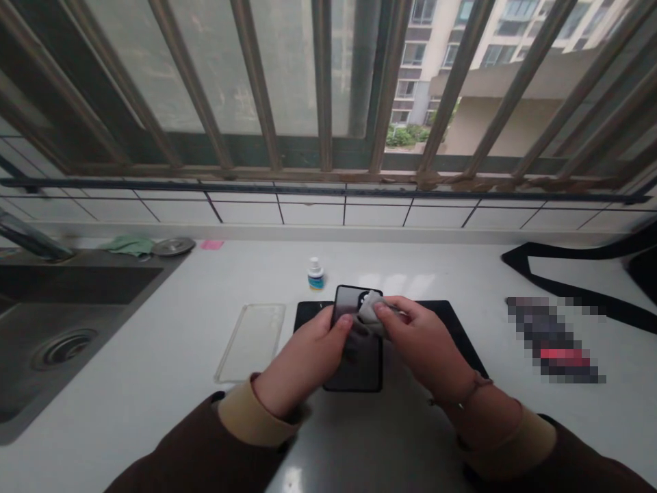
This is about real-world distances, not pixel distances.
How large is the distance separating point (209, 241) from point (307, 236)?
0.25 meters

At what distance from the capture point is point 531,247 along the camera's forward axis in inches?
19.94

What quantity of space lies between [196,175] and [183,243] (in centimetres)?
21.4

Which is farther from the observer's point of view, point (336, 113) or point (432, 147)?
point (336, 113)

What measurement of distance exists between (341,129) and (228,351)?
628mm

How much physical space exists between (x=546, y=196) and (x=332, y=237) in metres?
0.49

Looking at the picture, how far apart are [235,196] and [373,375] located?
497 millimetres

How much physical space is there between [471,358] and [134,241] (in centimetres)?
73.9

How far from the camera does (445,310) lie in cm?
38.7

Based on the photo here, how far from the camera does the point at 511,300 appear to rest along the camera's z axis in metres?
0.40

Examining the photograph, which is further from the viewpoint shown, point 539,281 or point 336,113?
point 336,113

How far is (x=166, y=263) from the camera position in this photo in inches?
20.26

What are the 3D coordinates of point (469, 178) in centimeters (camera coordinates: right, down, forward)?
(29.2, -18.7, 43.2)

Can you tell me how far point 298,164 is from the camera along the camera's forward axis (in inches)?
21.45

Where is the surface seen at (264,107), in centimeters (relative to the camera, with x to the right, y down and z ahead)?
(-10.2, -30.5, 37.1)

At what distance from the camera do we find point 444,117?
0.36 meters

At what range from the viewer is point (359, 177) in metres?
0.44

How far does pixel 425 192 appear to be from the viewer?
457mm

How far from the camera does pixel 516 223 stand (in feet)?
1.75

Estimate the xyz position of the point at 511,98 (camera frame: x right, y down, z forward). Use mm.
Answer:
(293, -315, 332)
